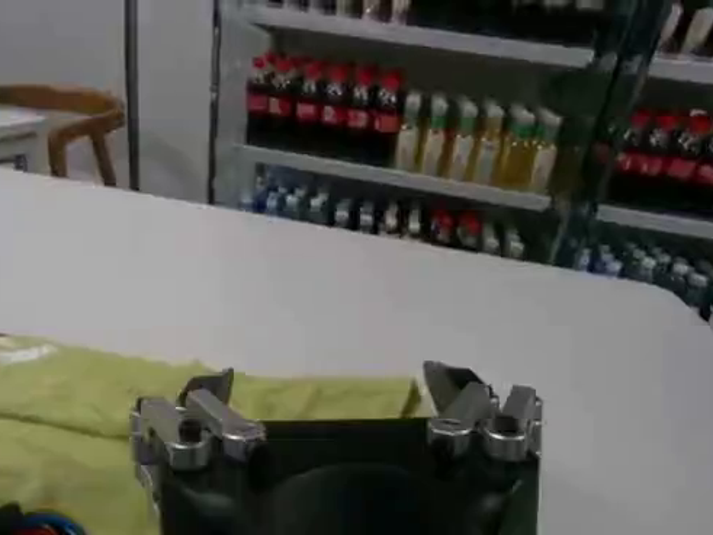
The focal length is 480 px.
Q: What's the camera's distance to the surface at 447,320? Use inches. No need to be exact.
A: It's roughly 19 in from the lens.
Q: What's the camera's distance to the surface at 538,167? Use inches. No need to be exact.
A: It's roughly 51 in from the lens.
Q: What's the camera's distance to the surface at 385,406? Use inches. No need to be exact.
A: It's roughly 13 in from the lens.
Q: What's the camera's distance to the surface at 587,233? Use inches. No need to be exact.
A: It's roughly 49 in from the lens.
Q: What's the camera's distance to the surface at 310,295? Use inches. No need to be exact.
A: It's roughly 19 in from the lens.
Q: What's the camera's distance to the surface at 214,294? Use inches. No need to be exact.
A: It's roughly 18 in from the lens.
